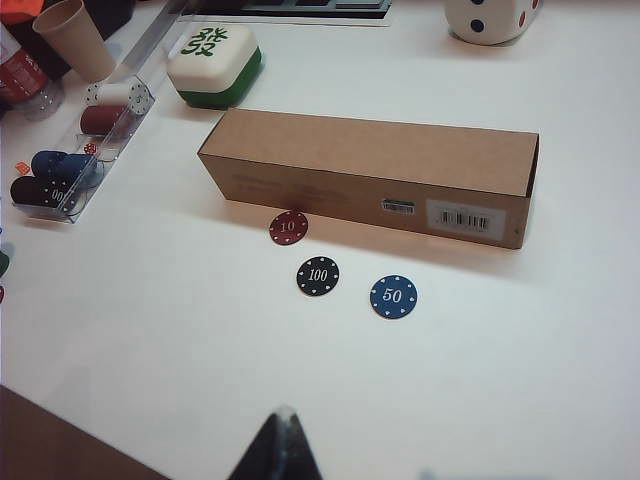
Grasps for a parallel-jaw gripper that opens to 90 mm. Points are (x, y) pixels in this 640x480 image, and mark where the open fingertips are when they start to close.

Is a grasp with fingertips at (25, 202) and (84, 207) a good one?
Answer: No

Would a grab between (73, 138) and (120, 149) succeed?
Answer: Yes

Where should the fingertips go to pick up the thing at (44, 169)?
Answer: [[67, 147], [123, 150]]

